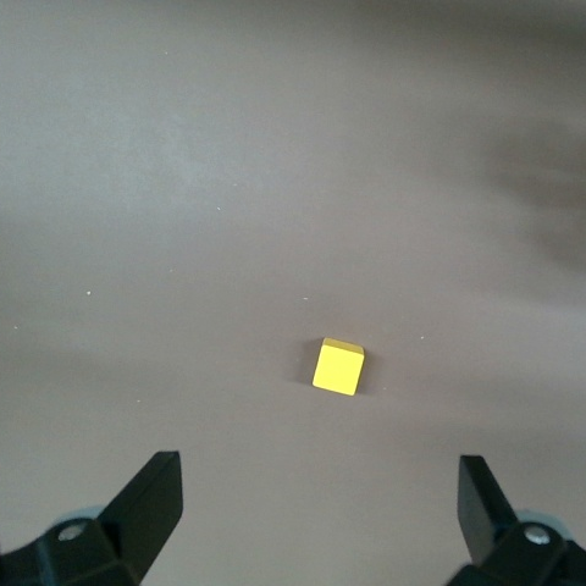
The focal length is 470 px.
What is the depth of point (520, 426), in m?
0.591
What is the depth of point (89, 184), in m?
0.563
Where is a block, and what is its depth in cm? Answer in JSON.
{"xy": [341, 360], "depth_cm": 54.8}
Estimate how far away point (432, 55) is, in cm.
54.9
